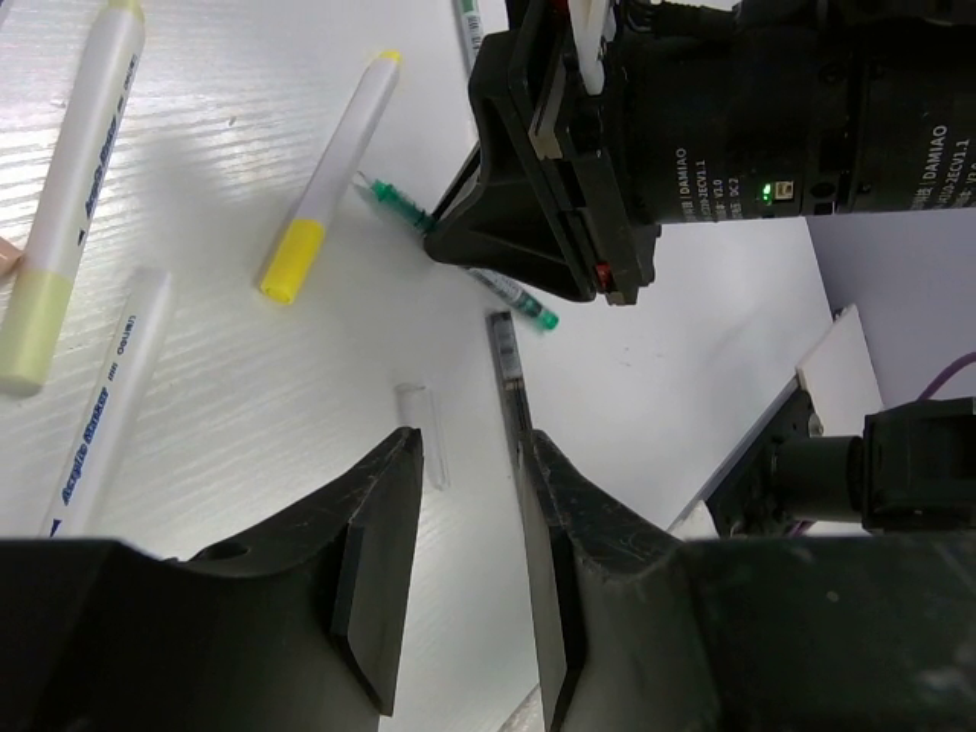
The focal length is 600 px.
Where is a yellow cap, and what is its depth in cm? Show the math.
Position in the image: (299, 244)
Edges: (276, 251), (310, 268)
Apparent span = √((310 − 276)² + (268 − 251)²) = 38 px
Real span ≈ 1.3 cm
Distance = focal length × real span / apparent span = 600 × 1.3 / 38 = 20.5 cm
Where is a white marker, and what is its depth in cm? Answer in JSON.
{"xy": [110, 60], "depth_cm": 17.9}
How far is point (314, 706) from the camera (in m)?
0.072
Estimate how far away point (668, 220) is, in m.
0.181
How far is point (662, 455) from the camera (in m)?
0.370
